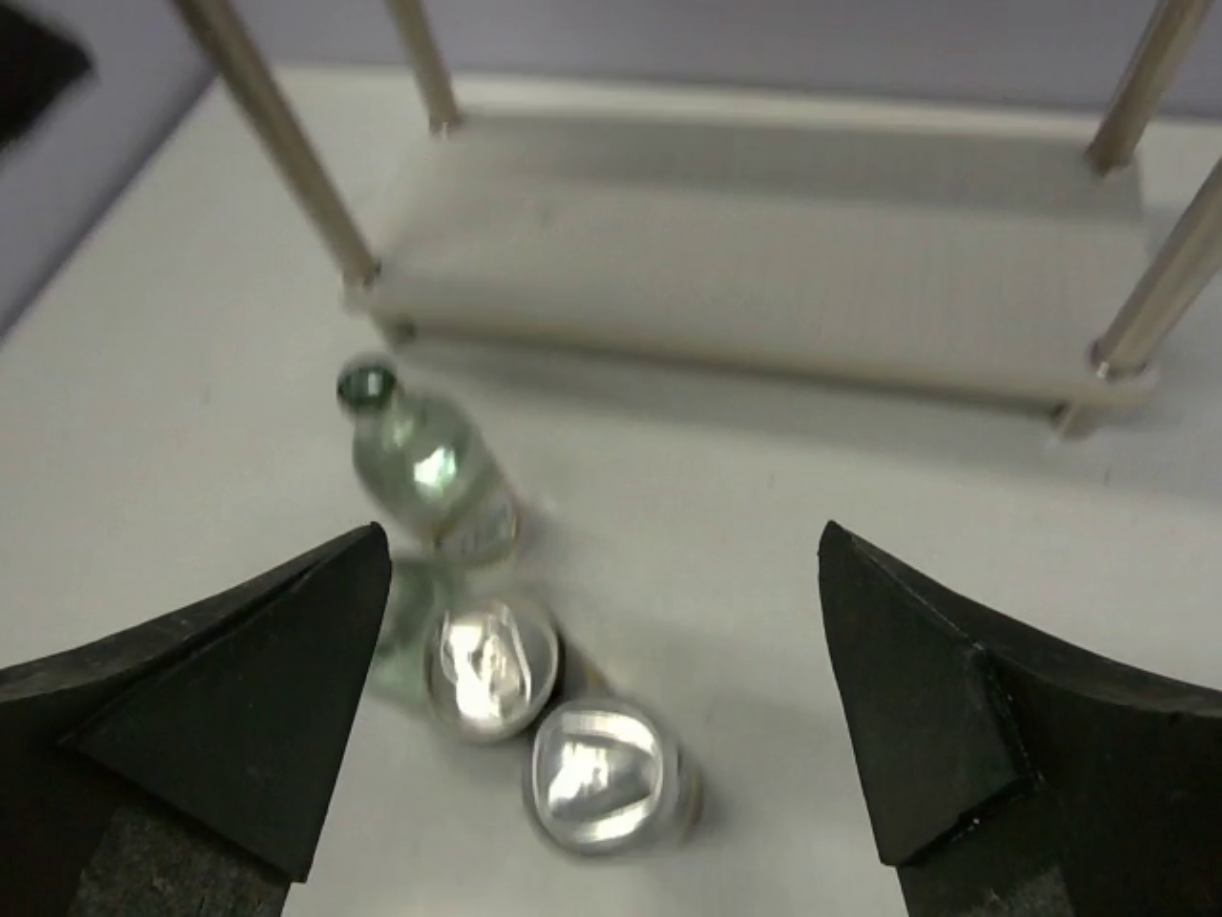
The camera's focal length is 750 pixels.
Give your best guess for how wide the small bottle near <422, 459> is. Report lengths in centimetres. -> around 6.2 cm
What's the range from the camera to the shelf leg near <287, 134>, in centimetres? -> around 40.2 cm
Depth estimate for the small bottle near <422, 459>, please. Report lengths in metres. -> around 0.351 m
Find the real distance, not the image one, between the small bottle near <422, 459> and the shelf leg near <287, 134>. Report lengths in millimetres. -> around 202 mm
